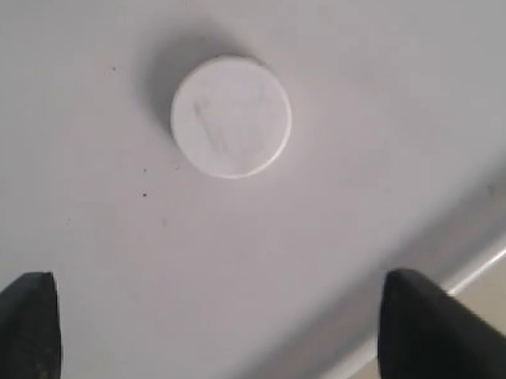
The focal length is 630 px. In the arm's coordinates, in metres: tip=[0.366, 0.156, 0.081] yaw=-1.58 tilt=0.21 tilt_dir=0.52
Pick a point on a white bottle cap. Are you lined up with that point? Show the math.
White bottle cap: at (233, 116)
Where the gripper would land: (244, 190)
Error right in the picture ≈ -0.004 m
Error up in the picture ≈ 0.027 m
Picture right, in the arm's axes = (cos(yaw), sin(yaw)) = (cos(-1.58), sin(-1.58)) = (-0.009, -1.000)
Picture up, in the arm's axes = (-sin(yaw), cos(yaw)) = (1.000, -0.009)
Move = error right × picture right + error up × picture up = -0.004 × (-0.009, -1.000) + 0.027 × (1.000, -0.009) = (0.027, 0.004) m
Goal = tip + move = (0.366, 0.156) + (0.027, 0.004) = (0.393, 0.160) m
Distance to move = √(0.027² + 0.004²) = 0.027 m
Lined up (within 0.02 m)? 0.027 ≥ 0.02, so no
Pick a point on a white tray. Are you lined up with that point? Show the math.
White tray: at (421, 15)
Where the gripper would land: (244, 190)
Error right in the picture ≈ 0.055 m
Error up in the picture ≈ 0.061 m
Picture right, in the arm's axes = (cos(yaw), sin(yaw)) = (cos(-1.58), sin(-1.58)) = (-0.009, -1.000)
Picture up, in the arm's axes = (-sin(yaw), cos(yaw)) = (1.000, -0.009)
Move = error right × picture right + error up × picture up = 0.055 × (-0.009, -1.000) + 0.061 × (1.000, -0.009) = (0.061, -0.056) m
Goal = tip + move = (0.366, 0.156) + (0.061, -0.056) = (0.427, 0.100) m
Distance to move = √(0.061² + (-0.056)²) = 0.083 m
Lined up (within 0.02 m)? 0.083 ≥ 0.02, so no
